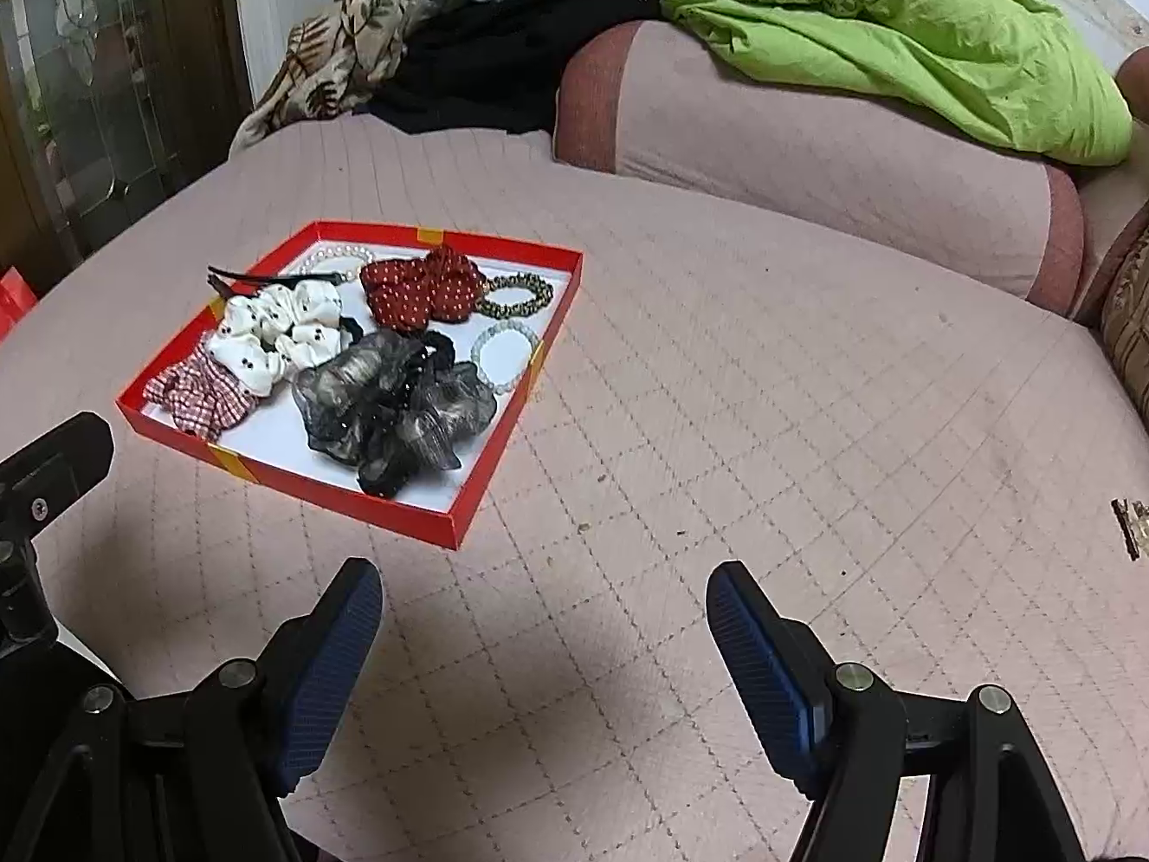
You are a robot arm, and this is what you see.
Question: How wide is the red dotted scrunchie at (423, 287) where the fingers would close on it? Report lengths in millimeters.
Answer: My estimate is 83 mm.

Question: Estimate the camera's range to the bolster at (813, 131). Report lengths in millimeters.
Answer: Looks like 512 mm.

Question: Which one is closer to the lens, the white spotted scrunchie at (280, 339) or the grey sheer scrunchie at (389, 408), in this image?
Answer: Pretty sure it's the grey sheer scrunchie.

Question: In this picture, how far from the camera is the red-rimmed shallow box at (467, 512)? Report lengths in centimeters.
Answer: Close to 25.0 cm.

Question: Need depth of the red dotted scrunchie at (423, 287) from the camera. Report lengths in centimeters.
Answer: 34.4 cm or so.

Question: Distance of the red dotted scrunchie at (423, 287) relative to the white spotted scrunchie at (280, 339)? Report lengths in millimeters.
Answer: About 102 mm, straight-line.

